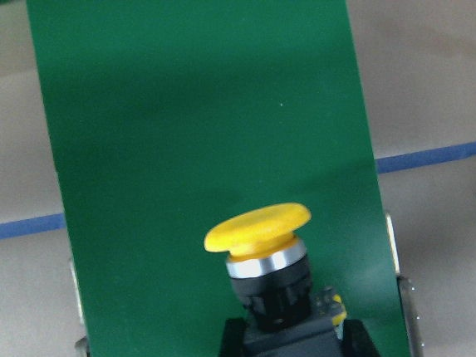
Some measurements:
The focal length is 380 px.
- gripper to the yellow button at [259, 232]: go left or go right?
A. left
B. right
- A
